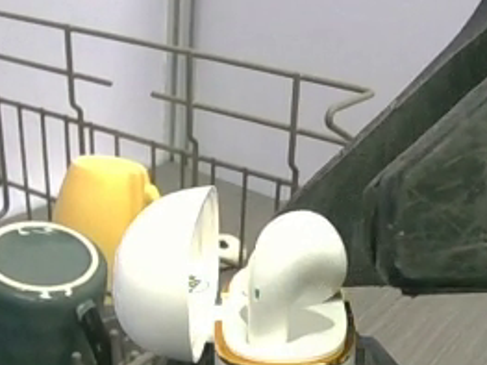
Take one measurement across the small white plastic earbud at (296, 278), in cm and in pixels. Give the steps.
Actual size: about 1.5 cm
Edges: (247, 278), (343, 278)
Size in pixels = 343 - 247 = 96 px
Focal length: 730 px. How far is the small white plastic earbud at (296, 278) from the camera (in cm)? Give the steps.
Distance = focal length * actual size / size in pixels = 730 * 1.5 / 96 = 11.4 cm
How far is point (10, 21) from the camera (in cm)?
72.8
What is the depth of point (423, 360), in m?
0.630
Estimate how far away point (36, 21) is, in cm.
60.7
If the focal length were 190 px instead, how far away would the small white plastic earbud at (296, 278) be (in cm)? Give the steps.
Distance = focal length * actual size / size in pixels = 190 * 1.5 / 96 = 3.0 cm
